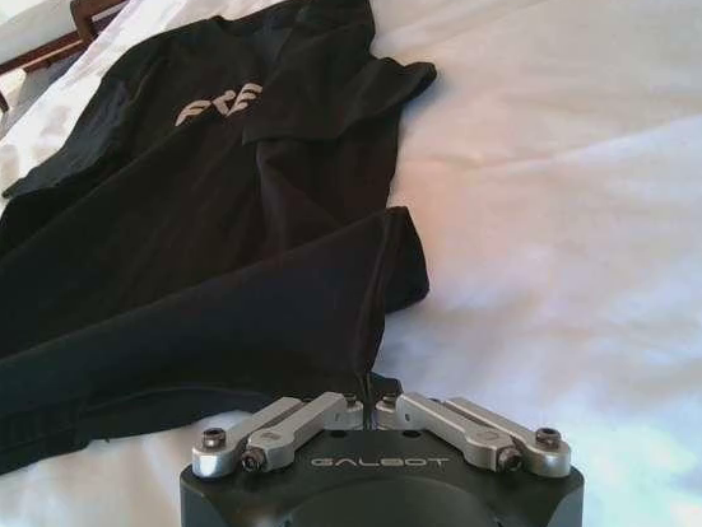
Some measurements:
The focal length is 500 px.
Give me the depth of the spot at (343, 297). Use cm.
Roughly 25.9 centimetres.
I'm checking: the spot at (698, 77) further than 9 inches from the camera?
Yes.
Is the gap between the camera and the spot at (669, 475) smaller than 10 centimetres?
No.
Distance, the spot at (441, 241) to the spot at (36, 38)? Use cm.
Roughly 365.1 centimetres.
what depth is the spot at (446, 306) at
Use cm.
Roughly 27.7 centimetres.
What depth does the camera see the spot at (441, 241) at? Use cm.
Roughly 30.7 centimetres.
